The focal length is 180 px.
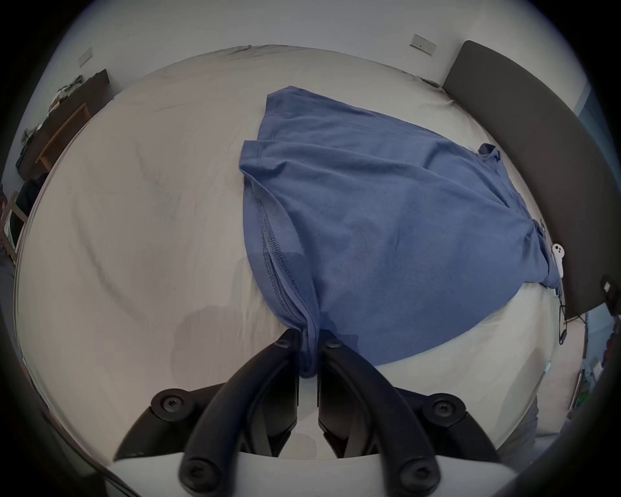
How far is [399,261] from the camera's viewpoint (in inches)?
5.45

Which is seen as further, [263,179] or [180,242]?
[263,179]

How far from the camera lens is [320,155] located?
0.158 meters

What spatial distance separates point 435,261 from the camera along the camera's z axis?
0.473 feet

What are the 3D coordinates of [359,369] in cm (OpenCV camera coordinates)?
(2.0, 4.9, 6.3)

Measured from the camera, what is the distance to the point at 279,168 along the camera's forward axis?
0.149 m

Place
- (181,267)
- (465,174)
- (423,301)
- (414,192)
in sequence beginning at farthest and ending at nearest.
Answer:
1. (465,174)
2. (414,192)
3. (423,301)
4. (181,267)

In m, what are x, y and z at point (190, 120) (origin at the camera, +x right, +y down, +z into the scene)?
(-0.173, -0.186, 0.184)

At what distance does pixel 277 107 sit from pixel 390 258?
224 mm

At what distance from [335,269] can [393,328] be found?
0.066 meters

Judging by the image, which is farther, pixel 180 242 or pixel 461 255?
pixel 461 255

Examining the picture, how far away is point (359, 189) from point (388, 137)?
0.415 ft

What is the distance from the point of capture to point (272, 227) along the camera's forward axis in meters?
0.128

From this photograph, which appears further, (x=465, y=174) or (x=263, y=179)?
(x=465, y=174)

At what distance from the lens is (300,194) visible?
0.473ft

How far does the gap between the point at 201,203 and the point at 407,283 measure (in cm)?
18.1

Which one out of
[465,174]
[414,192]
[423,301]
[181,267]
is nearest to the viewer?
[181,267]

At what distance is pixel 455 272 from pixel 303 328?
0.508 ft

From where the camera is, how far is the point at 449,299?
0.137 m

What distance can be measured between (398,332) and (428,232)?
96mm

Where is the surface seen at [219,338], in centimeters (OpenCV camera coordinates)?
(-5.7, 5.6, 9.8)

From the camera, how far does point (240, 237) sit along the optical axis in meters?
0.126

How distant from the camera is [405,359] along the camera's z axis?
11.9cm
